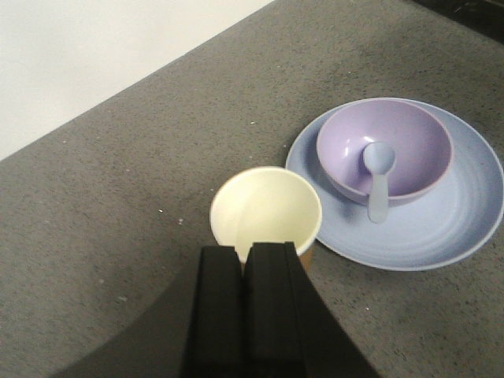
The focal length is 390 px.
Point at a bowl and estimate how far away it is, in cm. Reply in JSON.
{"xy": [419, 138], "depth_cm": 43.7}
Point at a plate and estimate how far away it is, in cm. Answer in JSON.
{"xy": [431, 232], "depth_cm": 40.2}
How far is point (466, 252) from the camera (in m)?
0.361
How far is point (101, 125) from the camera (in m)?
0.590
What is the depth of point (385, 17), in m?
0.617
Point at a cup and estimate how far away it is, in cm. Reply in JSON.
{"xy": [266, 204], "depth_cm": 35.4}
